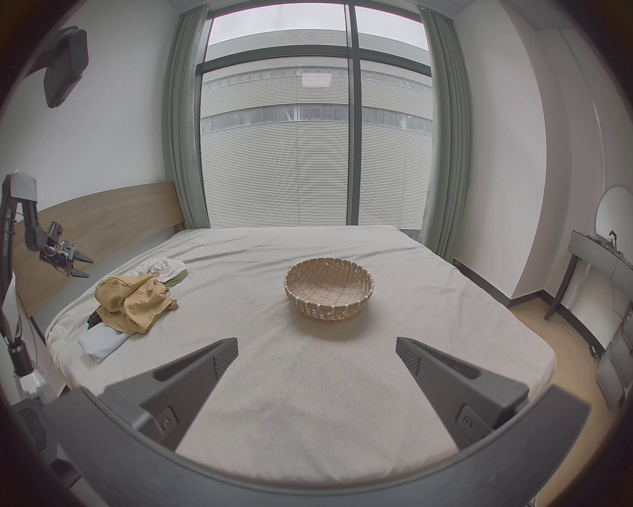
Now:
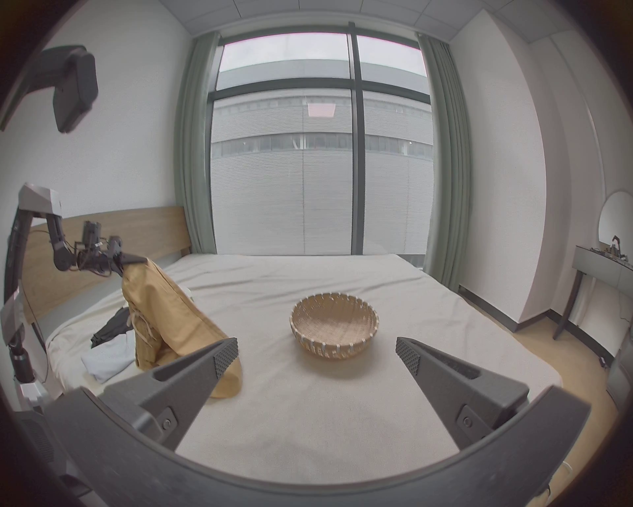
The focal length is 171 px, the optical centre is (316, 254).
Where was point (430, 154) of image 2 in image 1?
[429, 129]
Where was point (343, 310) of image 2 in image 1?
[337, 276]
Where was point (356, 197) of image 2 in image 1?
[351, 168]
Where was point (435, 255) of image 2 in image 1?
[431, 228]
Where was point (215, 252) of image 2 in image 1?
[208, 226]
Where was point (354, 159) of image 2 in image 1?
[350, 131]
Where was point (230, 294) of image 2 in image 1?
[225, 264]
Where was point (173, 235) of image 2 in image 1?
[165, 212]
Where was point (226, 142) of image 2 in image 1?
[217, 116]
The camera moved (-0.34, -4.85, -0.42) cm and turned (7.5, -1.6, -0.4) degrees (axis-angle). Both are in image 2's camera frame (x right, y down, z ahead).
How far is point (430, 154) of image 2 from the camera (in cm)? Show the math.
In image 1: (429, 129)
Lens distortion: too large to triangulate
Estimated depth ≈ 127.0 cm
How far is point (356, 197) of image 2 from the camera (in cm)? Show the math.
In image 1: (351, 168)
Lens distortion: small
With the camera's turn undone = (351, 168) rotated by (-7.5, 1.6, 0.4) degrees = (354, 194)
Disparity in y = 194 - 197 = -3 px, too small to triangulate
Estimated depth ≈ 141.8 cm
